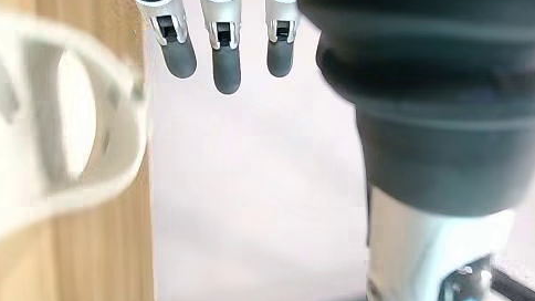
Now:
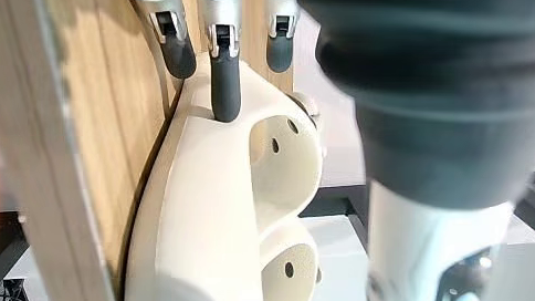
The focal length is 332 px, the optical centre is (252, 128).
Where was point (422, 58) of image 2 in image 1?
on the gripper
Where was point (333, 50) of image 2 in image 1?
on the gripper
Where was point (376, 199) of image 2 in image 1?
on the gripper
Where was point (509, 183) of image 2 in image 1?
on the gripper
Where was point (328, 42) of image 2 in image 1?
on the gripper
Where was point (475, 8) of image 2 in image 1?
on the gripper
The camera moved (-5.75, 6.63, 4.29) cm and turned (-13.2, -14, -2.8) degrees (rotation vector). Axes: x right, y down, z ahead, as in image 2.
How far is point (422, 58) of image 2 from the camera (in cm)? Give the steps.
Same point in image 1: it moves with the camera, so can't triangulate
Estimated depth ≈ 5.2 cm
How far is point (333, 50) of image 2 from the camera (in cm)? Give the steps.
Same point in image 1: it moves with the camera, so can't triangulate
Estimated depth ≈ 6.3 cm
